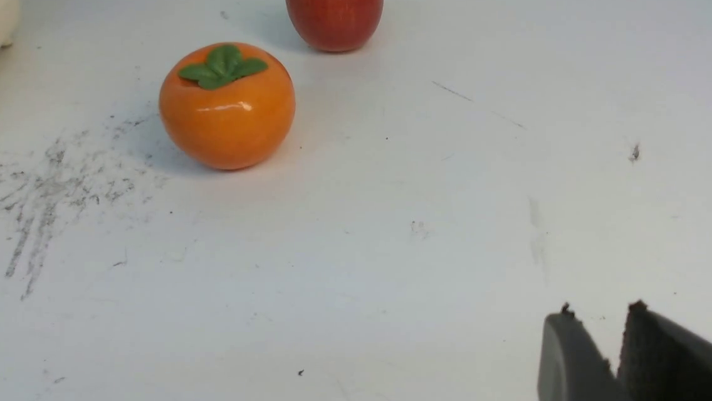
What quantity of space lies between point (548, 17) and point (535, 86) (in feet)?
0.403

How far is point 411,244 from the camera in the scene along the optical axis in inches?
12.15

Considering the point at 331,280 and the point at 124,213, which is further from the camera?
the point at 124,213

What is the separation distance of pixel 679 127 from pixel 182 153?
33.1cm

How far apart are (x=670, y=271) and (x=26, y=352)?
1.034 feet

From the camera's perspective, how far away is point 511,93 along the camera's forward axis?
0.419m

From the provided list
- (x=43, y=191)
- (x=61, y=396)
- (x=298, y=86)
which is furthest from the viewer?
(x=298, y=86)

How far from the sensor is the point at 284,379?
0.251 meters

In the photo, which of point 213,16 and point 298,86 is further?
point 213,16

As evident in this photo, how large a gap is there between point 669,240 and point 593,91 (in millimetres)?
155

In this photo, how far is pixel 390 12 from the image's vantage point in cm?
54.4

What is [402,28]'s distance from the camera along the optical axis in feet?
1.690

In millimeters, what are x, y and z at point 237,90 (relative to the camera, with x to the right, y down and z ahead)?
(-68, -64, 334)

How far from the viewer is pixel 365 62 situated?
47.1 centimetres

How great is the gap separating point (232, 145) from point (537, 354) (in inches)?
8.04

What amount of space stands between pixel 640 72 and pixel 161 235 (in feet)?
1.180

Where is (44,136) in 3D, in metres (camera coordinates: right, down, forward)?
(-0.221, -0.045, 0.417)

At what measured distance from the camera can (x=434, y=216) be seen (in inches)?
12.77

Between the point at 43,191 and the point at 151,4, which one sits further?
the point at 151,4

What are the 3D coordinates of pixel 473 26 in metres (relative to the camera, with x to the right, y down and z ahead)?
(0.105, -0.156, 0.510)

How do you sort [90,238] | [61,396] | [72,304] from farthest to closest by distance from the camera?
[90,238] → [72,304] → [61,396]

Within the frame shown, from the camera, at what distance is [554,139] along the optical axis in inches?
14.64

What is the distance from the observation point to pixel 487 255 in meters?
0.298
